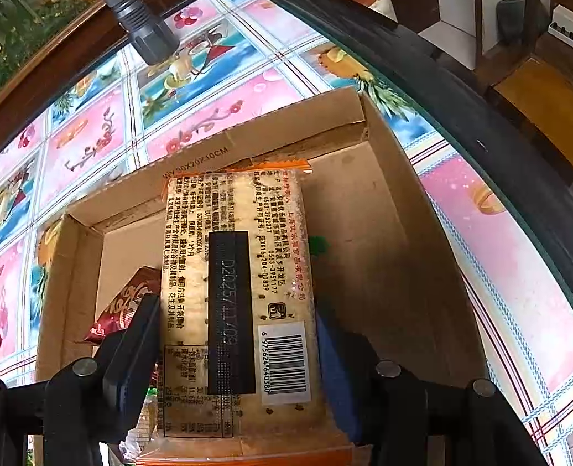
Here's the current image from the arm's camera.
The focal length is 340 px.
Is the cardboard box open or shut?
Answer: The cardboard box is open at the top.
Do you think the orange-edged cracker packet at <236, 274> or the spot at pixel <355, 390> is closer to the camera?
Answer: spot at pixel <355, 390>
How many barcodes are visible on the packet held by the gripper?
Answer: There is one barcode visible on the packet.
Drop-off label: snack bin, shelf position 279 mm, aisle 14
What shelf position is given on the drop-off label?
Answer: The shelf position given is 279 mm.
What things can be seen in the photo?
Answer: There is a packet with printed text and a barcode, a cardboard box with a dark red item inside, a colourful patterned cloth and dark gripper fingers.
